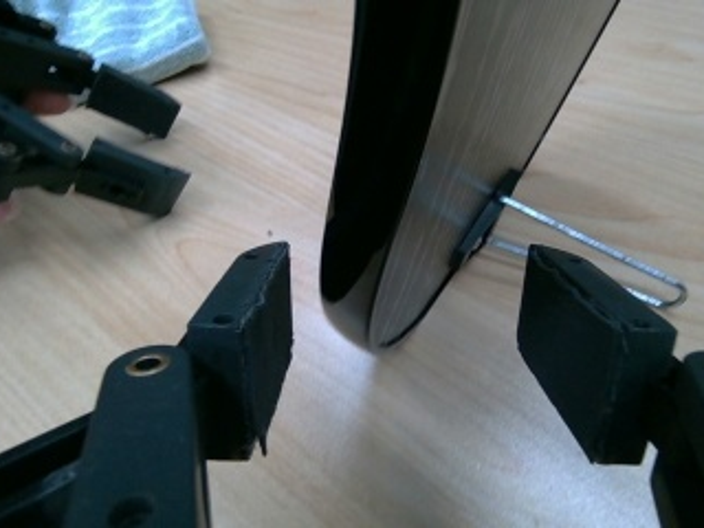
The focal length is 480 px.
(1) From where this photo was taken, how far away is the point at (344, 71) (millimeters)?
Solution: Around 302 millimeters.
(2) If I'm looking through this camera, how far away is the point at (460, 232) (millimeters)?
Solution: Around 154 millimeters.
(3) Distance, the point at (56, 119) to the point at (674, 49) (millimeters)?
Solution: Around 383 millimeters.
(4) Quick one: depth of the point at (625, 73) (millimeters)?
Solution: Around 280 millimeters.
